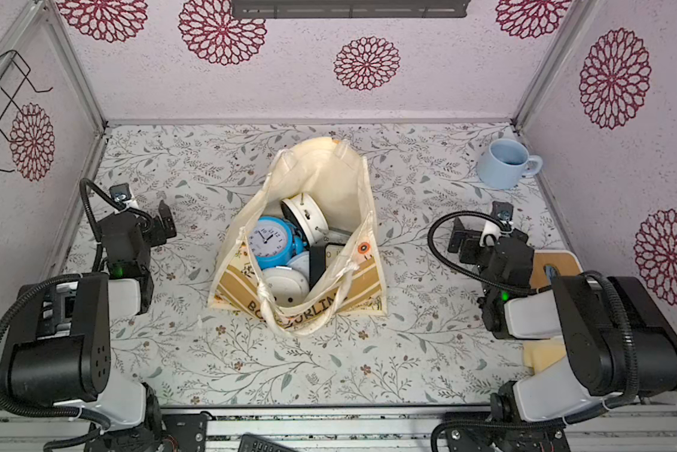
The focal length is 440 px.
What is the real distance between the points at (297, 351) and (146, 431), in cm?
30.1
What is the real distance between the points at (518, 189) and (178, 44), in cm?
90.6
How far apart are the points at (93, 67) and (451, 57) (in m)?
0.910
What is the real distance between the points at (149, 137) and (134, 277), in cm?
54.3
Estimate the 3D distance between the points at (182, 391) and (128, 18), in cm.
80.0
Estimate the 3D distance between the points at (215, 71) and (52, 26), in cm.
37.8
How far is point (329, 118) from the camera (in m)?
1.269
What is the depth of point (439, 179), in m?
1.116
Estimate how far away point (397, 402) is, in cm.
79.3
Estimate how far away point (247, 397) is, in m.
0.800
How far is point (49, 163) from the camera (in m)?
1.037
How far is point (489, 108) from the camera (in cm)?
124.6
